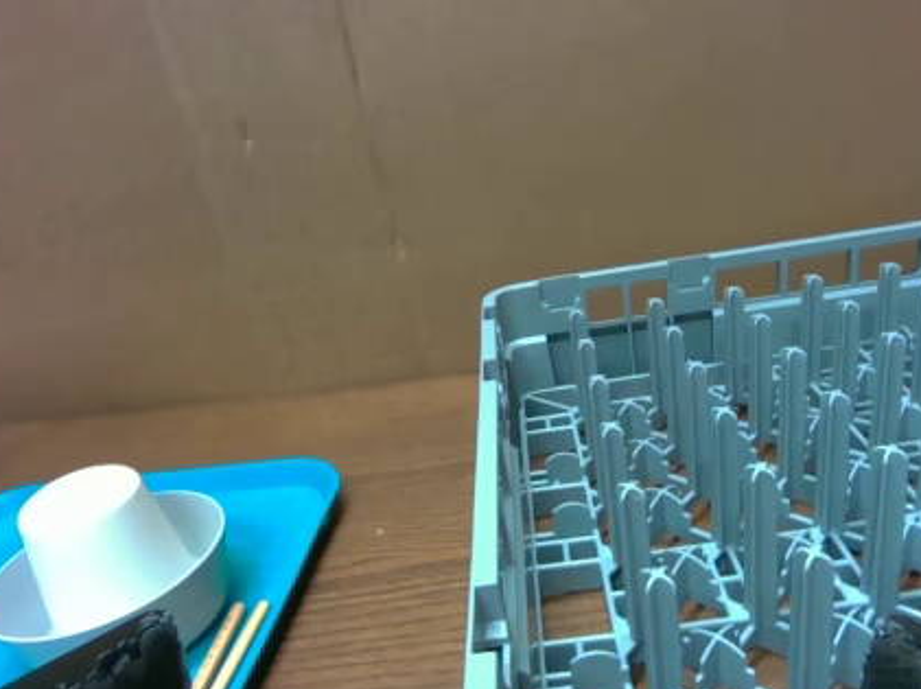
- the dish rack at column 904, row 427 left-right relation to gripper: right
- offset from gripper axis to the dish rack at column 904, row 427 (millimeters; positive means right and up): (224, -122)
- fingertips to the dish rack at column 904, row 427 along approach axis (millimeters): 301
